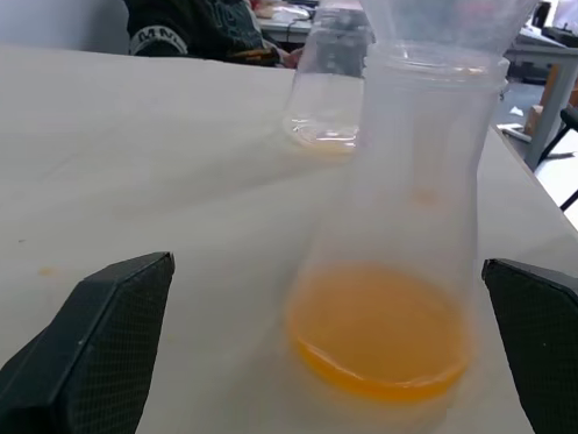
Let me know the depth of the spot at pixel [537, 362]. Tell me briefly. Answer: About 7.8 centimeters from the camera.
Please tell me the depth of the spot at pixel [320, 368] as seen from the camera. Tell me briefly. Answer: Roughly 18.2 centimeters.
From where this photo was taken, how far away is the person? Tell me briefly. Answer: 99.6 centimeters, roughly.
